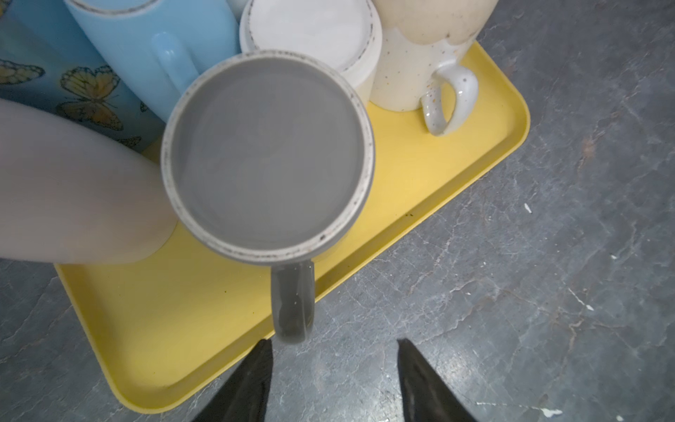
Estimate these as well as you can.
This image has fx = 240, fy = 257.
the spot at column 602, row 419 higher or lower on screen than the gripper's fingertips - lower
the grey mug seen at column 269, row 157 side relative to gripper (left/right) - left
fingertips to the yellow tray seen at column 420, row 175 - 15.7 cm
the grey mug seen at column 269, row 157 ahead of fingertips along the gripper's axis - 2.3 cm
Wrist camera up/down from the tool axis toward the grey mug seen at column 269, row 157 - up
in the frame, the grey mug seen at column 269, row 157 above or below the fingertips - above
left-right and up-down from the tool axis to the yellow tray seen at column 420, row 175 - right: 7.7 cm, then up: 2.5 cm
